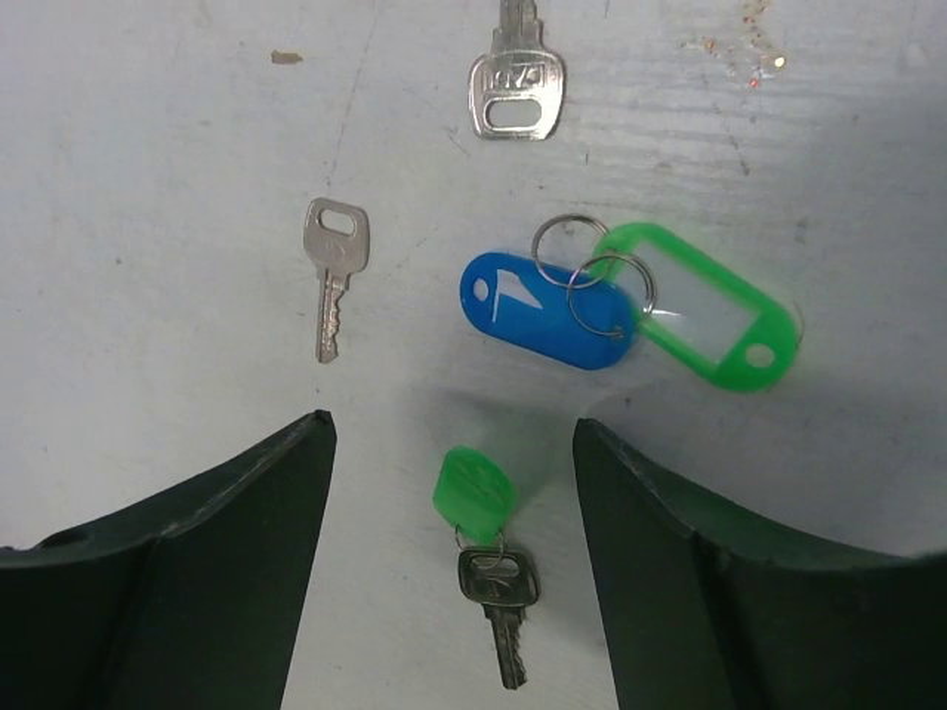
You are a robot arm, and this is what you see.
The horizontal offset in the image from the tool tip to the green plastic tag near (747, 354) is 6.5 centimetres right.
